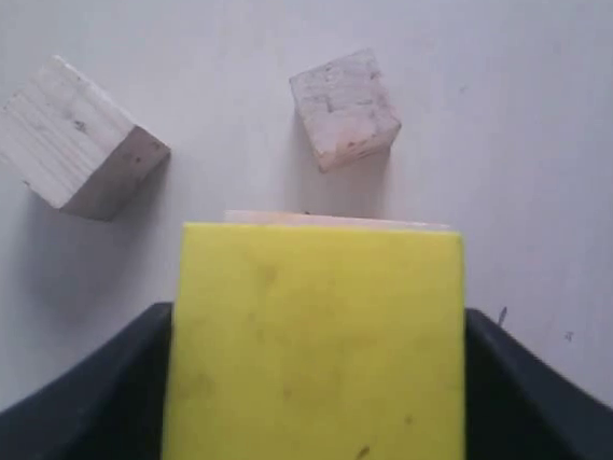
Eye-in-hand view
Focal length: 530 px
Input: Which one is more distant from the lens: point (157, 81) or point (310, 443)?
Output: Point (157, 81)
Input: What distance is point (492, 155) from the camera at?
Output: 26.4 centimeters
Input: From this vantage point, how far off is point (23, 269)?
Output: 27.0 centimeters
Input: Point (227, 8) is how far from the camera?
Output: 27.7 centimeters
Input: Next, the distance between point (23, 269) and point (492, 155).
Output: 24.1 centimeters
